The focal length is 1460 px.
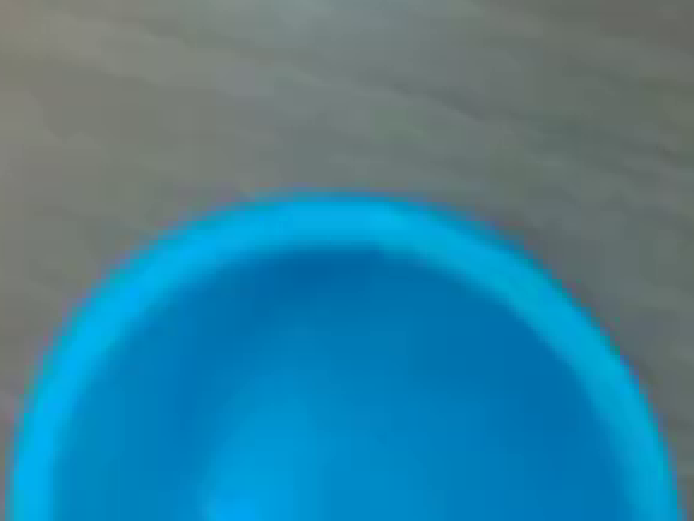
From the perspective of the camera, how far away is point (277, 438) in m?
0.290

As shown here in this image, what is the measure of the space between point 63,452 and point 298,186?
0.081 metres

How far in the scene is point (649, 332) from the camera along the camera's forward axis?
0.921 ft

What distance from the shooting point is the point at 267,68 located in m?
0.283

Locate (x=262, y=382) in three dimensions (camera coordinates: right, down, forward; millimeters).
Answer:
(-16, 24, 288)

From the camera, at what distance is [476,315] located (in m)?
0.277

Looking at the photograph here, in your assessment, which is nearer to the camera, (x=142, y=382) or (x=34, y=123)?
(x=142, y=382)

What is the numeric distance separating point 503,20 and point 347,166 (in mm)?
41

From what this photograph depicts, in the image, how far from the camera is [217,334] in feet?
0.896

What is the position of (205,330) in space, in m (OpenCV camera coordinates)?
(-0.026, 0.013, 0.267)

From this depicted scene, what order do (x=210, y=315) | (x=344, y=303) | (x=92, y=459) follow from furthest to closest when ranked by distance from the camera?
(x=344, y=303), (x=210, y=315), (x=92, y=459)

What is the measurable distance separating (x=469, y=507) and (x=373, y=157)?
0.070 meters

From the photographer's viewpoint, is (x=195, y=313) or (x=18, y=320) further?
(x=18, y=320)

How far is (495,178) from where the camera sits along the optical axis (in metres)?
0.280

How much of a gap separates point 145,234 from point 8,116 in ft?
0.118

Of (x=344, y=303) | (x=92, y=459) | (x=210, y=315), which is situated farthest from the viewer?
(x=344, y=303)

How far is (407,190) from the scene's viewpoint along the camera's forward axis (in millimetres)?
283

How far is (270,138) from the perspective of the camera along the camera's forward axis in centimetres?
28.5

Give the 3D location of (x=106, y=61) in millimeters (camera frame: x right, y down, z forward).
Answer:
(-47, -39, 288)

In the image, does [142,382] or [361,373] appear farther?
[361,373]

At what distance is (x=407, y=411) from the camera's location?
0.285m

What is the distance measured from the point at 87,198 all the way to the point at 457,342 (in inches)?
3.11
